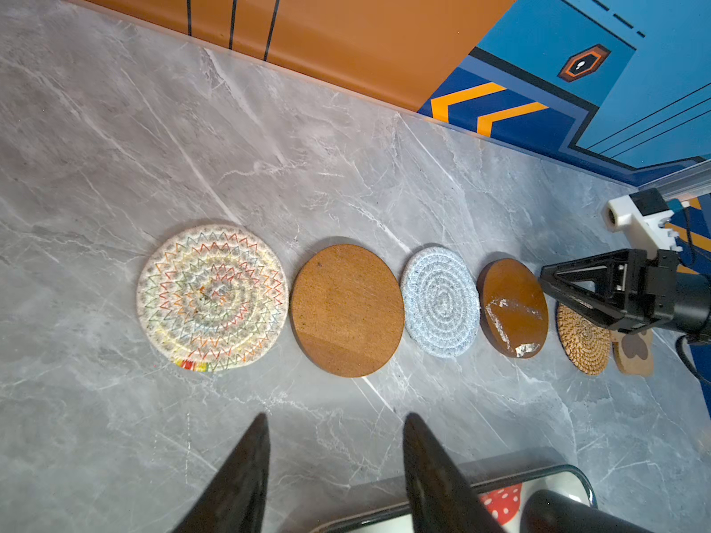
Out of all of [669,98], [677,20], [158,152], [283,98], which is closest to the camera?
[158,152]

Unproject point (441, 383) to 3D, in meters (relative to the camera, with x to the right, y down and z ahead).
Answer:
(0.085, 0.109, 0.305)

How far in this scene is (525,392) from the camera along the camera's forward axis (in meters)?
0.35

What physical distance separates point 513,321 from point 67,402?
398 mm

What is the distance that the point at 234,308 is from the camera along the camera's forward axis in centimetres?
22.4

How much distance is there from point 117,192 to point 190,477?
195 mm

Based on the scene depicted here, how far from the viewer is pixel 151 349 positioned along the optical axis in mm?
201

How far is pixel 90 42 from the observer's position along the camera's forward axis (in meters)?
0.22

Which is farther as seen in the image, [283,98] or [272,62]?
[272,62]

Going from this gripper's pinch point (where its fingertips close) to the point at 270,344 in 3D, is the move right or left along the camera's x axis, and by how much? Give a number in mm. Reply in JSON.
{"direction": "left", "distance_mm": 60}

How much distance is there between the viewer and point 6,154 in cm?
18.4

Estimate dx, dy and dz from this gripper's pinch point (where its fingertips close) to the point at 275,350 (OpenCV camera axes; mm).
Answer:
(-59, 14, 144)

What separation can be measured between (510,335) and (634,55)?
12.83 inches

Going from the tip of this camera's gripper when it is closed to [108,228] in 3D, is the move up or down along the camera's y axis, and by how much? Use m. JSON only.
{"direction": "up", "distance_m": 0.074}

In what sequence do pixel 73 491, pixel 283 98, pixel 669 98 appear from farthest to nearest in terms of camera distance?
1. pixel 669 98
2. pixel 283 98
3. pixel 73 491

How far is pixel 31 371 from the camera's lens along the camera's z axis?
0.17 metres

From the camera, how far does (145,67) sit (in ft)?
0.78

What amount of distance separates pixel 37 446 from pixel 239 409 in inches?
4.44

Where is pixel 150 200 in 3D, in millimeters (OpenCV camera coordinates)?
(-157, -47, 219)

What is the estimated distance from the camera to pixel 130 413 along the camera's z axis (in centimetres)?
18.8

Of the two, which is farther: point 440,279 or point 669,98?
point 669,98

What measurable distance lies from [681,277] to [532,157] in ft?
0.76

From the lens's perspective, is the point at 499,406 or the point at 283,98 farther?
the point at 499,406

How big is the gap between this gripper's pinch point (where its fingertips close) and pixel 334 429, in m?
0.17

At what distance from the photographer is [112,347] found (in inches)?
7.51

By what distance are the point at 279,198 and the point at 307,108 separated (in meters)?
0.10

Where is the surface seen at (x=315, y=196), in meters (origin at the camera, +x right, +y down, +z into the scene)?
(-0.040, -0.063, 0.284)
